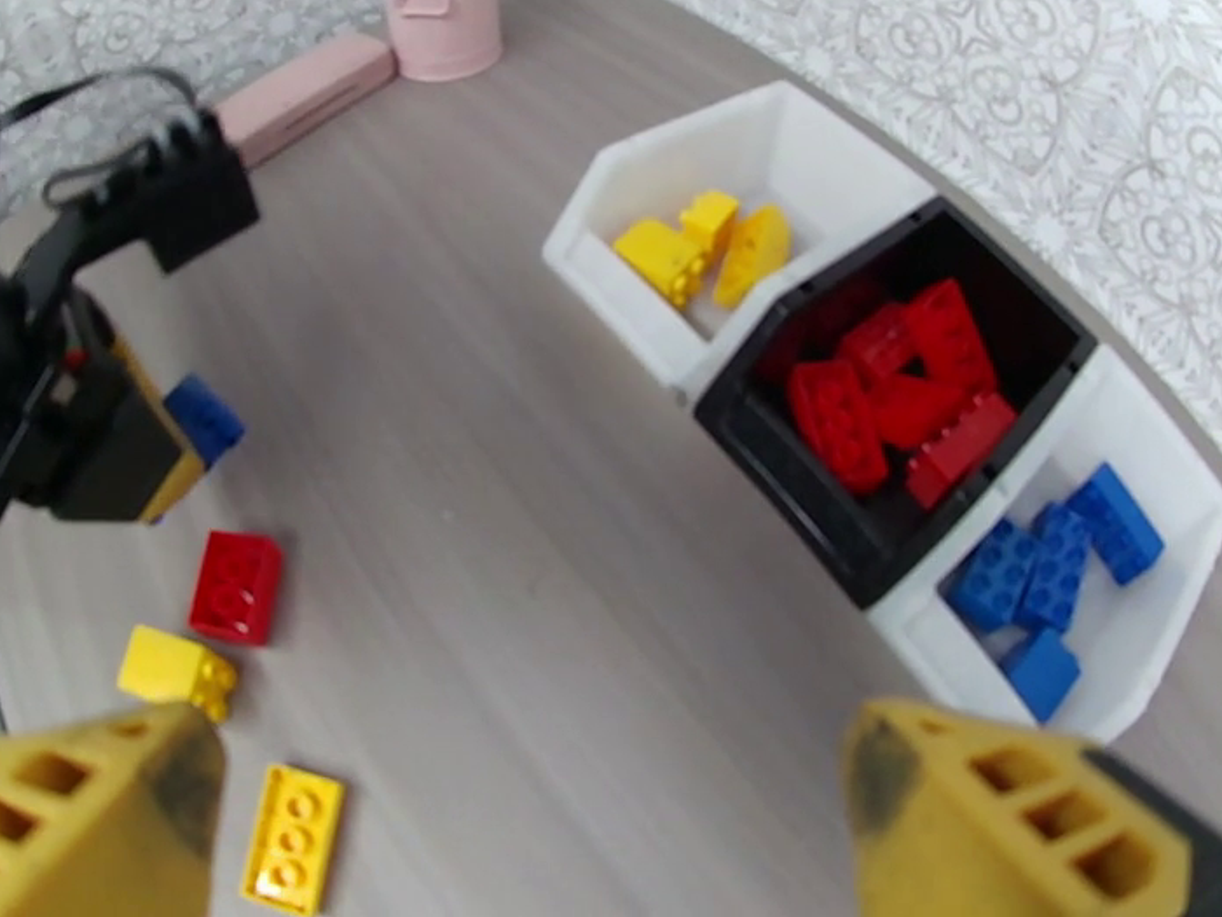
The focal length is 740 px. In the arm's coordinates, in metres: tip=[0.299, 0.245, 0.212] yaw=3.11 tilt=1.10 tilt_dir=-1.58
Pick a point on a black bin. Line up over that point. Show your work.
Black bin: pixel (793, 468)
Where the gripper would land: (570, 815)
Error right in the picture: about 0.098 m
Error up in the picture: about 0.133 m
Picture right, in the arm's axes = (cos(yaw), sin(yaw)) = (cos(3.11), sin(3.11)) = (-1.000, 0.032)
Picture up, in the arm's axes = (-sin(yaw), cos(yaw)) = (-0.032, -1.000)
Move = error right * picture right + error up * picture up = 0.098 * (-1.000, 0.032) + 0.133 * (-0.032, -1.000) = (-0.102, -0.130) m
Target = tip + move = (0.299, 0.245) + (-0.102, -0.130) = (0.197, 0.115) m
Distance to move = sqrt((-0.102)^2 + (-0.130)^2) = 0.165 m
Lined up to begin with (within 0.02 m)? 0.165 >= 0.02, so no
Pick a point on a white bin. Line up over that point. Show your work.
White bin: pixel (599, 233)
Where the gripper would land: (570, 815)
Error right in the picture: about 0.023 m
Error up in the picture: about 0.280 m
Picture right, in the arm's axes = (cos(yaw), sin(yaw)) = (cos(3.11), sin(3.11)) = (-1.000, 0.032)
Picture up, in the arm's axes = (-sin(yaw), cos(yaw)) = (-0.032, -1.000)
Move = error right * picture right + error up * picture up = 0.023 * (-1.000, 0.032) + 0.280 * (-0.032, -1.000) = (-0.032, -0.279) m
Target = tip + move = (0.299, 0.245) + (-0.032, -0.279) = (0.267, -0.034) m
Distance to move = sqrt((-0.032)^2 + (-0.279)^2) = 0.281 m
Lined up to begin with (within 0.02 m)? 0.281 >= 0.02, so no
